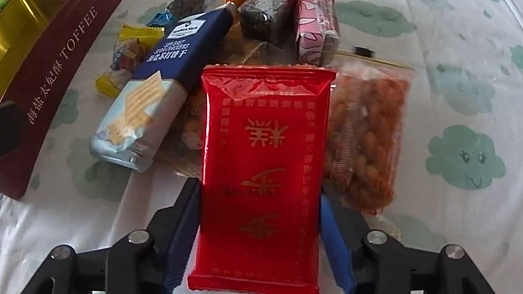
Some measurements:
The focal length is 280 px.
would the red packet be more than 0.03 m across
Yes

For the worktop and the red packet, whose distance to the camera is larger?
The worktop

